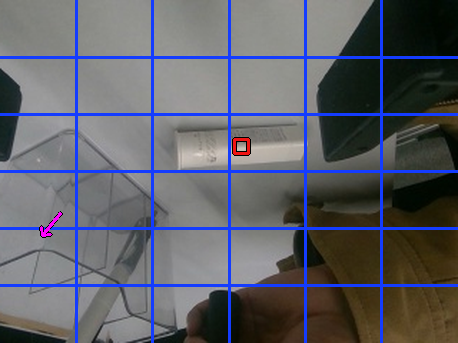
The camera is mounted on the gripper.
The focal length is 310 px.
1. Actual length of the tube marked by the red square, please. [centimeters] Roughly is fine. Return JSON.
{"answer_cm": 9}
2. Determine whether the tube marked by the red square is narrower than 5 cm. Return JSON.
{"answer": true}
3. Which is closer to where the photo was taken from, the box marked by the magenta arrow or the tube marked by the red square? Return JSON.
{"answer": "box"}
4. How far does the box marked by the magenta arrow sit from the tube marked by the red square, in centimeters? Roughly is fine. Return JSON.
{"answer_cm": 12}
